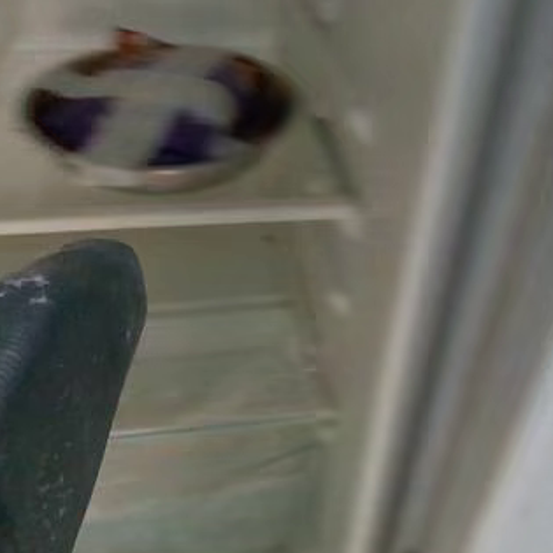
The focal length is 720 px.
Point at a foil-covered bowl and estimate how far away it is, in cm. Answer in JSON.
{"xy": [158, 114], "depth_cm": 40.6}
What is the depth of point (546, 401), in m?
0.282
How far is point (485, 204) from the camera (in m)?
0.277
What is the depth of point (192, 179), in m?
0.380
